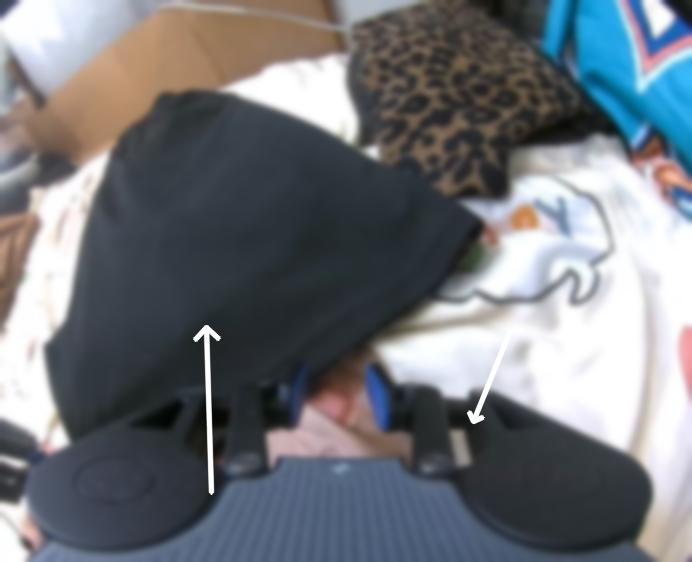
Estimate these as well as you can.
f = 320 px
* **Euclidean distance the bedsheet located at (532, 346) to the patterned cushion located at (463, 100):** 20.0 cm
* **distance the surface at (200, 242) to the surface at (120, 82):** 57.8 cm
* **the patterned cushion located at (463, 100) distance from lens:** 21.8 cm
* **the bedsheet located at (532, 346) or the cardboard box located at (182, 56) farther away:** the cardboard box
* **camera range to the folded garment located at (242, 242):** 23.0 cm
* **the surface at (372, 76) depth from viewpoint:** 24.1 cm
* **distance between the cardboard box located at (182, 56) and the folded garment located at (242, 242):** 48.9 cm
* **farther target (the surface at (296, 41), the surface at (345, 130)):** the surface at (296, 41)
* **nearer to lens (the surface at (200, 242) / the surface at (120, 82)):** the surface at (200, 242)
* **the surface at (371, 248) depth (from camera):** 20.2 cm
